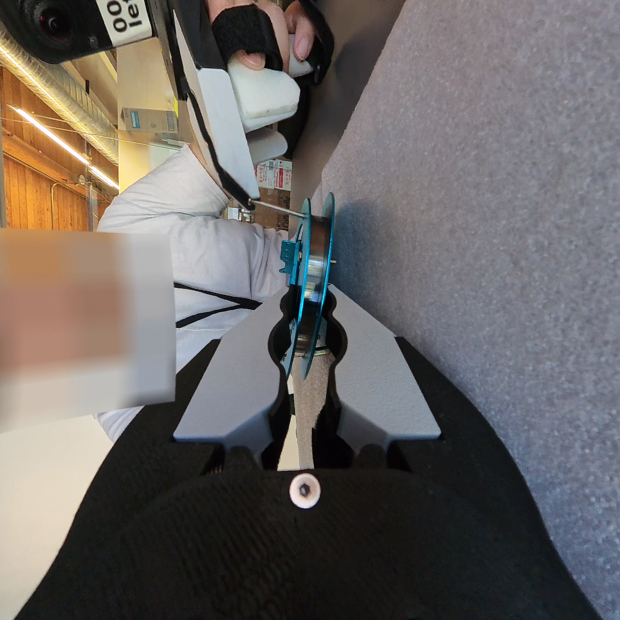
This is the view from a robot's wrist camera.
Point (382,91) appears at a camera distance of 13.1 cm.
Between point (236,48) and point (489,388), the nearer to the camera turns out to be point (489,388).
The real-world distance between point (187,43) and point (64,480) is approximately 321.3 cm.
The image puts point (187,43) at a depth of 13.1 cm.
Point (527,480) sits 6.1 cm from the camera.
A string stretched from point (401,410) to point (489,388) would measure 2.5 cm.
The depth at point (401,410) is 7.0 cm.
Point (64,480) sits 214.9 cm from the camera.
